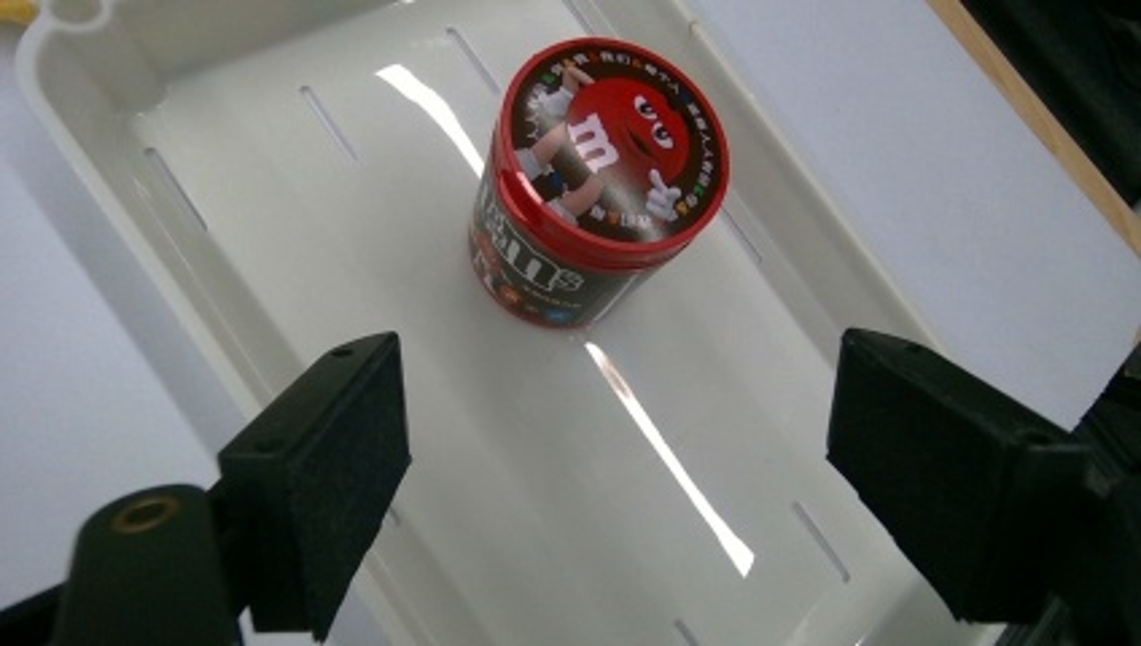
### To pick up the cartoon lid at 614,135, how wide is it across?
2.5 in

